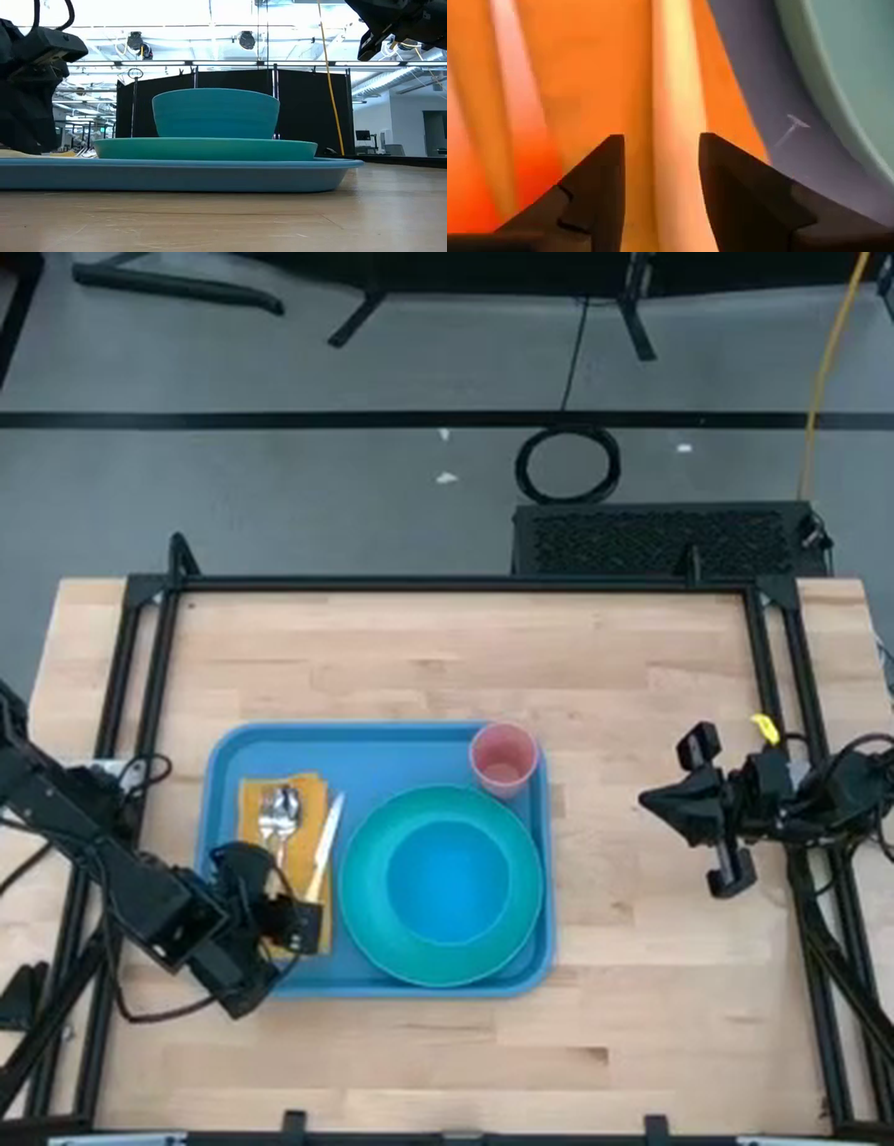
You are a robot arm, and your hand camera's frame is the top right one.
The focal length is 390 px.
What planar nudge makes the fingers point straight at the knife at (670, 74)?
Right by 0.5cm / up by 1.5cm

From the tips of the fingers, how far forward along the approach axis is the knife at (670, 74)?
1.7cm

